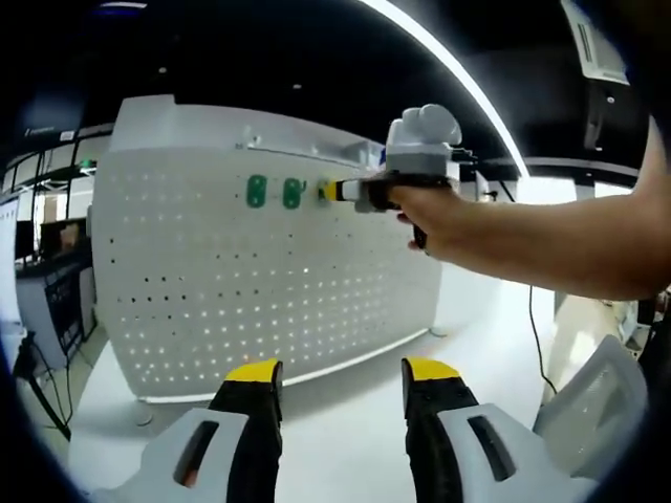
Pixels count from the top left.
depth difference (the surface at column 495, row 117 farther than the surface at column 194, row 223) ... 170.5cm
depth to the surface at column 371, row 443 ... 21.7cm
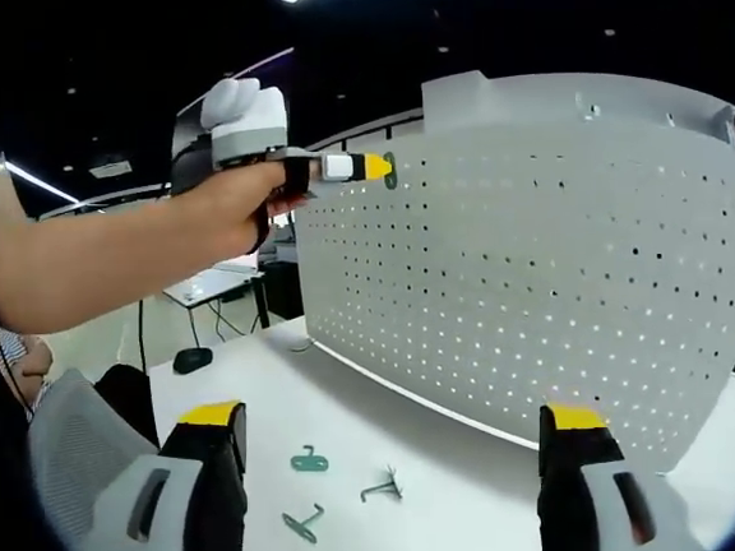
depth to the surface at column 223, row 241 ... 19.1cm
